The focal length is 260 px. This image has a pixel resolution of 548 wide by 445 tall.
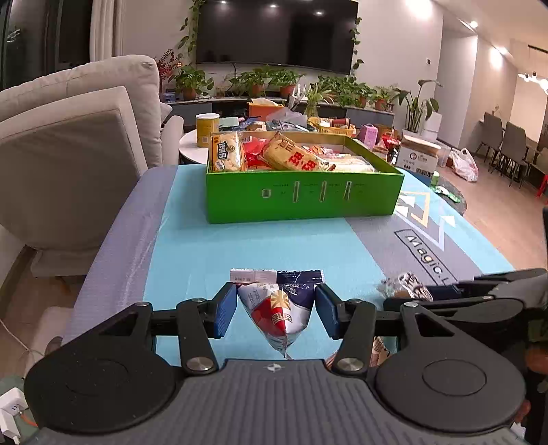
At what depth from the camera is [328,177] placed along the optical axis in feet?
1.038

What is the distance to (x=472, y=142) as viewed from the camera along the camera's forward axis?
3.355 m

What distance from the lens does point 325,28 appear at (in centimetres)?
199.7

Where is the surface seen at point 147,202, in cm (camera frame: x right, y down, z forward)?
(-19.2, -4.2, 35.7)

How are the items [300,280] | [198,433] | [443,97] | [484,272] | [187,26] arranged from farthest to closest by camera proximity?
[443,97] > [187,26] > [484,272] > [300,280] > [198,433]

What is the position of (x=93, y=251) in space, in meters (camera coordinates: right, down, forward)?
(-0.573, 0.068, 0.670)

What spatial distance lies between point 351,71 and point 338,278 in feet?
9.439

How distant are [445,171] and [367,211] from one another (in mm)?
2778

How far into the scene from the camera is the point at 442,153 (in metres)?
2.403

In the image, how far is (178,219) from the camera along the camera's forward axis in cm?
32.4

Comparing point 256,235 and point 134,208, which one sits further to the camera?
point 134,208

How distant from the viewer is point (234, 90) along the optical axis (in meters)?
2.188

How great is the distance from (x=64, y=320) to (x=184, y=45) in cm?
235.2

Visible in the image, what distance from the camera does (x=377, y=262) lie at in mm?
281

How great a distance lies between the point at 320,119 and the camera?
110.4 cm

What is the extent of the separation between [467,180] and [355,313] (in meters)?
3.153

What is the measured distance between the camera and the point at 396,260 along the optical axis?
0.285m

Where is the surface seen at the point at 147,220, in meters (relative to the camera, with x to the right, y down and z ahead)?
(-0.171, -0.013, 0.318)

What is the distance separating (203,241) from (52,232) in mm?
617

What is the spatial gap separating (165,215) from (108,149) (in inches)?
8.35

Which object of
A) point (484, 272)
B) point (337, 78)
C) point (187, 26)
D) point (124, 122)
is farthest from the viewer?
point (337, 78)

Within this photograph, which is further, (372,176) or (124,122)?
(124,122)
